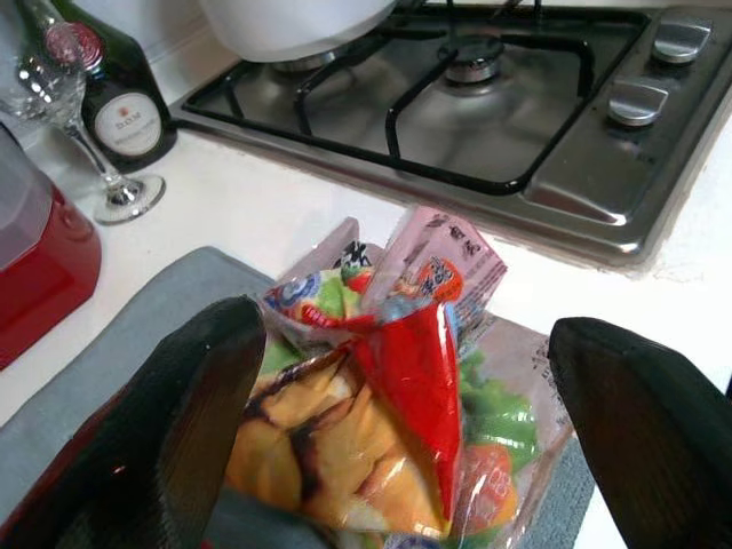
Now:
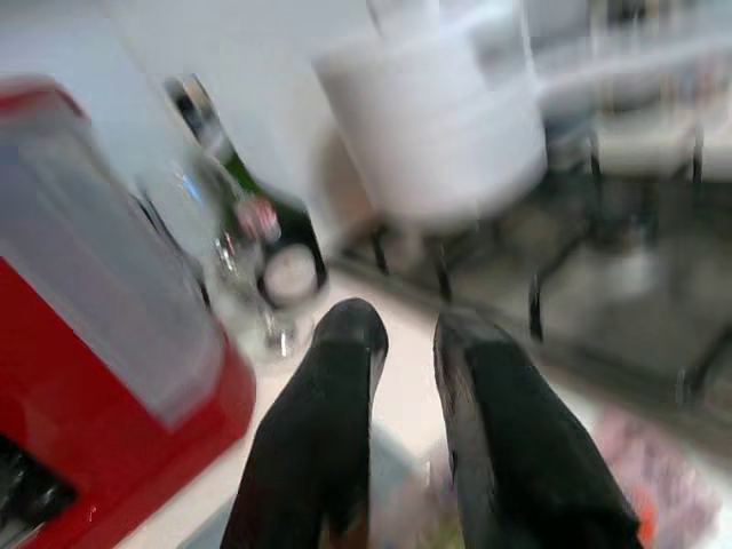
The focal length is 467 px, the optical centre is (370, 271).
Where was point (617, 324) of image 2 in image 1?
[464, 150]
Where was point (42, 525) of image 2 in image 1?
out of view
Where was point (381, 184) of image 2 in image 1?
[227, 14]
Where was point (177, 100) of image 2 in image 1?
out of view
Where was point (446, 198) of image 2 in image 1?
[300, 31]
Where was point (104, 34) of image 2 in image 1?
out of view
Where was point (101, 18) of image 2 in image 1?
out of view
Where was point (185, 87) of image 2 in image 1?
out of view
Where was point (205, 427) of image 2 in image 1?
[44, 284]
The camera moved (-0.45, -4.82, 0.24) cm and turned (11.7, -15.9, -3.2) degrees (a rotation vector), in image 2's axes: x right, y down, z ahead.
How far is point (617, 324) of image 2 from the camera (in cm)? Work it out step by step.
Same point in image 1: (464, 150)
Lens distortion: small
With the camera's turn undone = (464, 150) rotated by (-11.7, 15.9, 3.2) degrees = (610, 251)
Parallax in y = 251 - 324 = -73 px
Pixels from centre = 251 - 271 = -20 px
Depth = (focal length * move down - pixels from centre * move ahead) / parallax = (467 * (-4.82) - (-20) * 0.24) / (-73) = (-2250.94 - (-4.8)) / (-73) = -2246.14 / (-73) = 30.8 cm
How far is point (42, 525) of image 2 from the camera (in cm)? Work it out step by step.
Same point in image 1: out of view, so can't triangulate
Depth by eye ~ 32.1 cm
